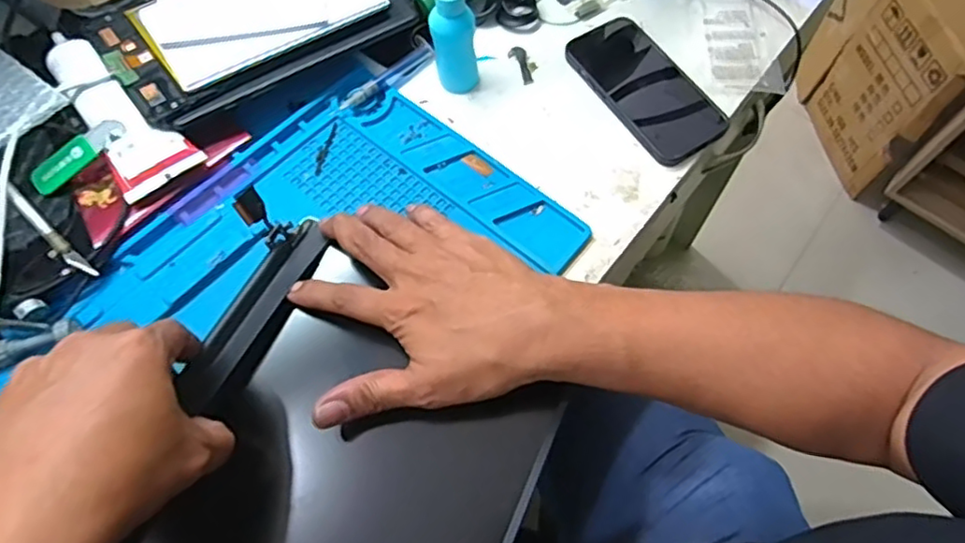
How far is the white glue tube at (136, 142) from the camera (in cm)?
46.7
